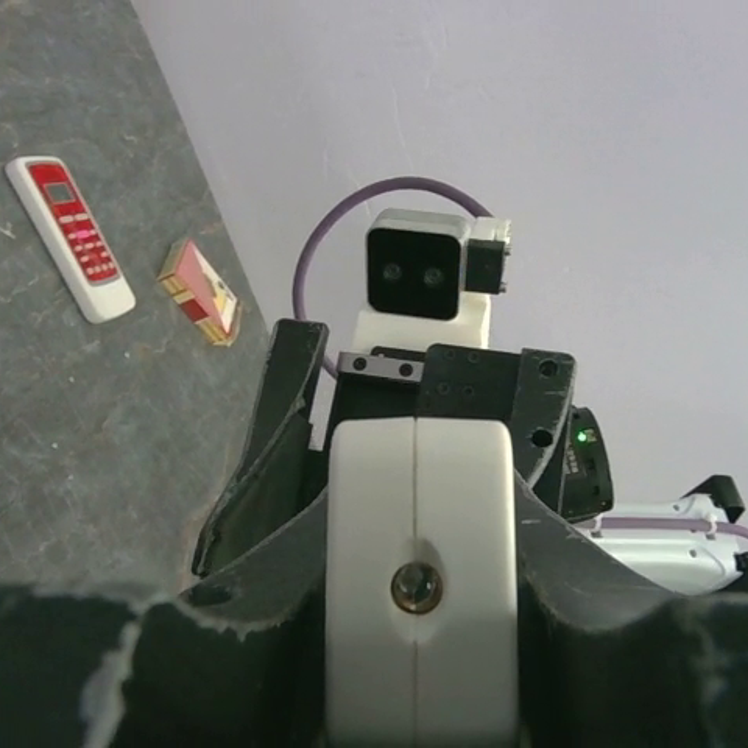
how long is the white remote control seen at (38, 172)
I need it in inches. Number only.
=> 5.3
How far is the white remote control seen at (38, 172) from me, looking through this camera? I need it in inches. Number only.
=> 20.0
